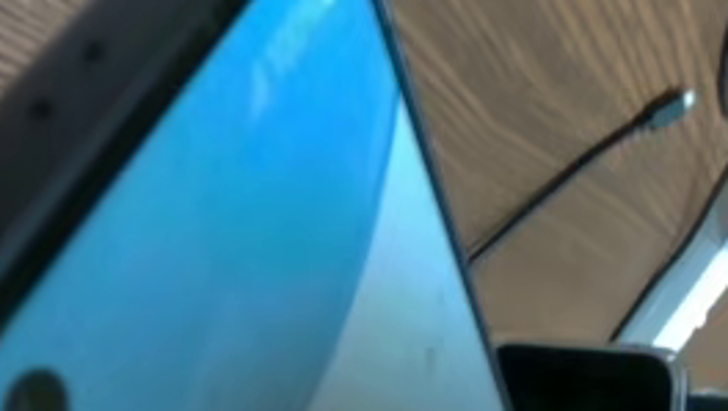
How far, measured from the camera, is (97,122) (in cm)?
4.4

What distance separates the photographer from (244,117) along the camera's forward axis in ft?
0.162

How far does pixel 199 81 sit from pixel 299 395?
22 mm

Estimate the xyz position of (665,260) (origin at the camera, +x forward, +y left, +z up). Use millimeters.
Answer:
(529, -185, -33)

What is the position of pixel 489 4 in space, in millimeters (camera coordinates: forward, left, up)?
(296, -41, 64)

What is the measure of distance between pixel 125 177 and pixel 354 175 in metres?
0.017

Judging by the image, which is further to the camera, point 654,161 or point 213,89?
point 654,161

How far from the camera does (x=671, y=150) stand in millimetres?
442

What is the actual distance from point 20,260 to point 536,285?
0.411 m

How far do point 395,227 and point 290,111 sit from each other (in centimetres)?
1.4

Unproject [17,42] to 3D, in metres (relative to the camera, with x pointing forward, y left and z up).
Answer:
(0.212, 0.071, 0.033)

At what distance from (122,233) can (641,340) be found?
534mm

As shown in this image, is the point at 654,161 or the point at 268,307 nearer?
the point at 268,307

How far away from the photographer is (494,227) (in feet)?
1.247

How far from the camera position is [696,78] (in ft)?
1.361

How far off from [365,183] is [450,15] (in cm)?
23.6

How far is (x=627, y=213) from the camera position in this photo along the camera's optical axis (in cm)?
45.3

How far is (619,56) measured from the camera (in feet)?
1.186

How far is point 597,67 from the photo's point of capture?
0.357 metres

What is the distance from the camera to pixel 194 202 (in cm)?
4.7
